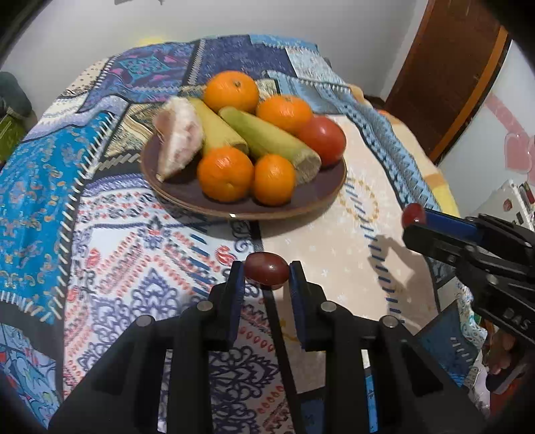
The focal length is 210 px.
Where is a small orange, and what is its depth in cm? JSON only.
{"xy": [225, 172], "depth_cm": 12.3}
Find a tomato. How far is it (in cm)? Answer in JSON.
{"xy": [322, 134], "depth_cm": 16.4}
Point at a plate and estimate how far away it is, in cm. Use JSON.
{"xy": [183, 190], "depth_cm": 13.9}
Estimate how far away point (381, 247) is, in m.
0.167
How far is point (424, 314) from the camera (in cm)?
13.4
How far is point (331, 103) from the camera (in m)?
0.295
